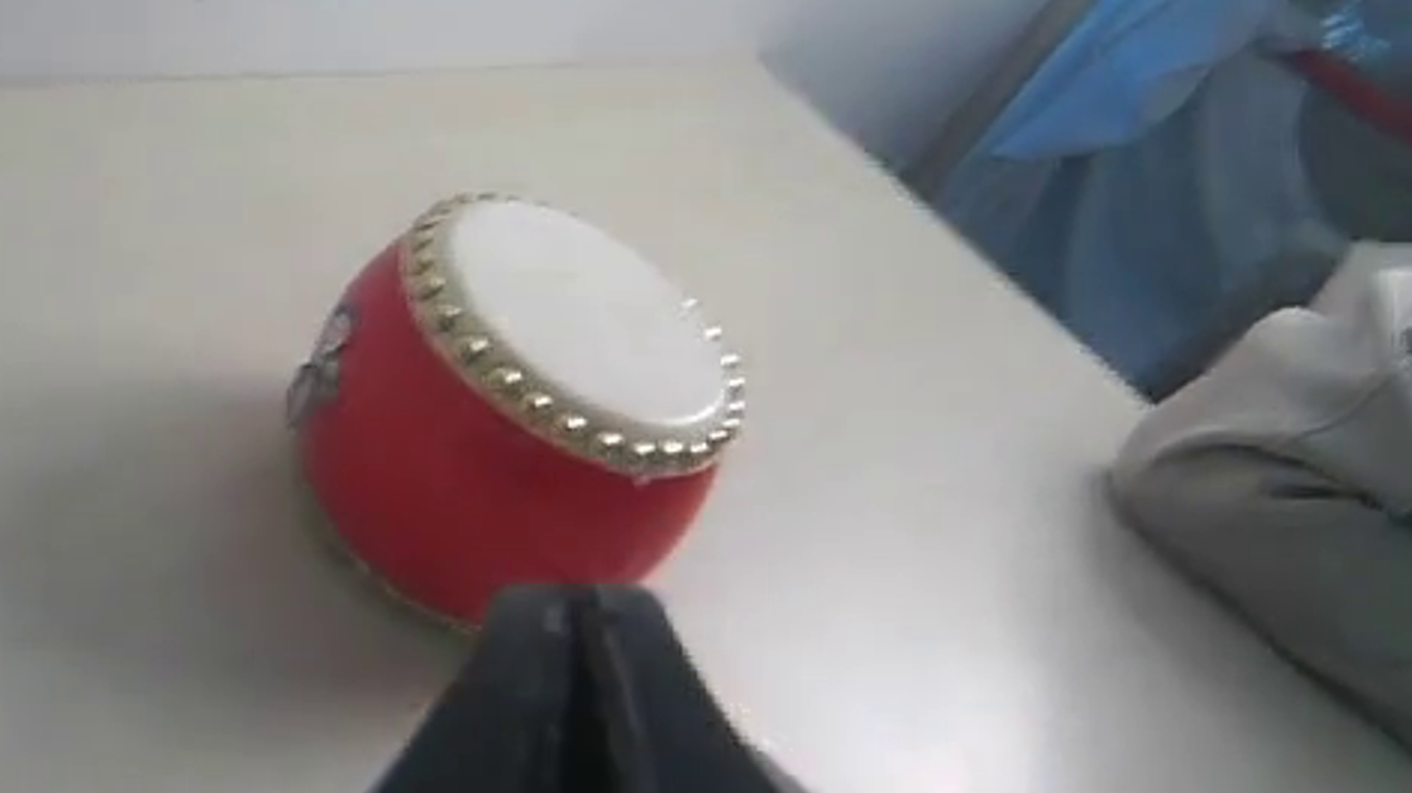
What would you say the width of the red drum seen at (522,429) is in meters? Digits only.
0.13

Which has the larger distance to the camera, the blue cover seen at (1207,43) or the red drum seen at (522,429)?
blue cover

